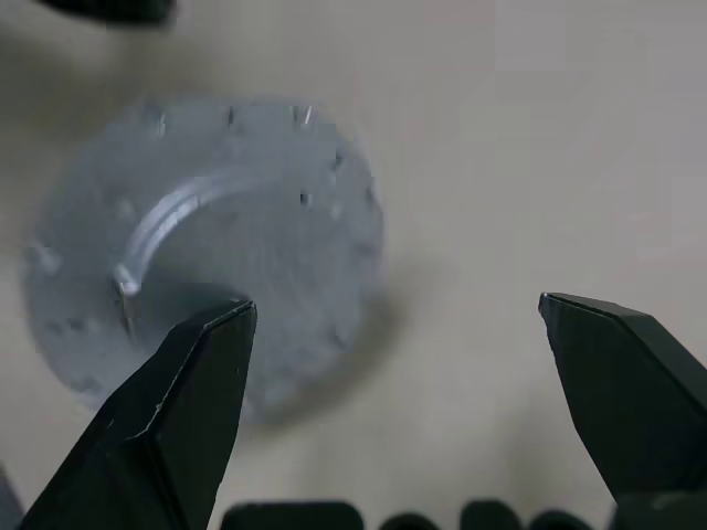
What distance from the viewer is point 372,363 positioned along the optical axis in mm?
166

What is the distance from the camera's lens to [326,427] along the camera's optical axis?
0.158 m

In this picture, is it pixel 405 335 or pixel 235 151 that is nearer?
pixel 235 151

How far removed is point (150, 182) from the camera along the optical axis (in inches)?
3.59

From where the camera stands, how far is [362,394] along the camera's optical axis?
0.163m

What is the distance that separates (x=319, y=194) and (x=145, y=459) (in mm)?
79

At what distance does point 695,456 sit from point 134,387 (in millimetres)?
81

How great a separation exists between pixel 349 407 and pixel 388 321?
36 mm

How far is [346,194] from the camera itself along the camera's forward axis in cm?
12.2

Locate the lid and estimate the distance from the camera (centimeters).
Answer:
(209, 242), 9.8 centimeters

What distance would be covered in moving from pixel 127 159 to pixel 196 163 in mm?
14

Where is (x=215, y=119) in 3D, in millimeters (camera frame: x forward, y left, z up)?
(103, 33, 36)

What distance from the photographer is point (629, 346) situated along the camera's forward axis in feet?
0.236

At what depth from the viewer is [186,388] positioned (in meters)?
0.065

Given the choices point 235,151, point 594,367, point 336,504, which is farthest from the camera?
point 235,151

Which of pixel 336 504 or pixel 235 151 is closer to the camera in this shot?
pixel 336 504

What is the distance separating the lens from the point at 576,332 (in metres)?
0.087

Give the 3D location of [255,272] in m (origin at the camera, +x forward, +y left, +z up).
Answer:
(0.111, 0.024, -0.001)
